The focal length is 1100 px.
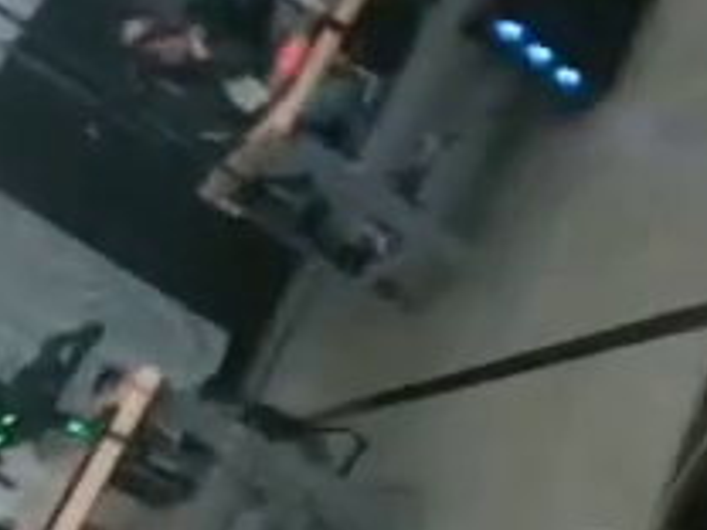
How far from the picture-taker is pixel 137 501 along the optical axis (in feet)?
10.388

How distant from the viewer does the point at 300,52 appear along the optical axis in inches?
147.31

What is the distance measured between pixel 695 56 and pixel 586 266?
2.436 feet

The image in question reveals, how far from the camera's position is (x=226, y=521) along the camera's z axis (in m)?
3.010

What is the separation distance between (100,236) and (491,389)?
1468 mm

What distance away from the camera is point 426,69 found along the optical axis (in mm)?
3807

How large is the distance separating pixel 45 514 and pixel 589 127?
2.083 meters

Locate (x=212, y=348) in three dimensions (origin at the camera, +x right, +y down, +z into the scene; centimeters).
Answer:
(-46.5, 29.3, 389.4)

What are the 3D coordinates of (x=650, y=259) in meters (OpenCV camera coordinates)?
(0.763, -0.016, 2.768)

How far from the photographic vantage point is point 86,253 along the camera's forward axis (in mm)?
3873

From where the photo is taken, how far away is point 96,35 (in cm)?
404.2

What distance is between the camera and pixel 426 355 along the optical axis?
151.54 inches

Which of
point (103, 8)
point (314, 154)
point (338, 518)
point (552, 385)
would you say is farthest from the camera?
point (103, 8)

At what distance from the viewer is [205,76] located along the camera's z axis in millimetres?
4036

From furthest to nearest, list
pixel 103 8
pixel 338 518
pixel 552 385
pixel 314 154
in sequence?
pixel 103 8, pixel 314 154, pixel 338 518, pixel 552 385

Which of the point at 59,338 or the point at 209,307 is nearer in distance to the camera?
the point at 59,338

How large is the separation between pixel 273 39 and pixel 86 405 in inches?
56.72

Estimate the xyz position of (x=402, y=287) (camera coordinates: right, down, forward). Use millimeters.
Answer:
(194, 87, 4142)

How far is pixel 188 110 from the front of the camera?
13.098 feet

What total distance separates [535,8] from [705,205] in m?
1.256

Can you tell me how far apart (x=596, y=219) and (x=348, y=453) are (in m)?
1.329

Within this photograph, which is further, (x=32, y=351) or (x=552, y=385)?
(x=32, y=351)

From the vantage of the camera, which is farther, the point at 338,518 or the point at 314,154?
the point at 314,154
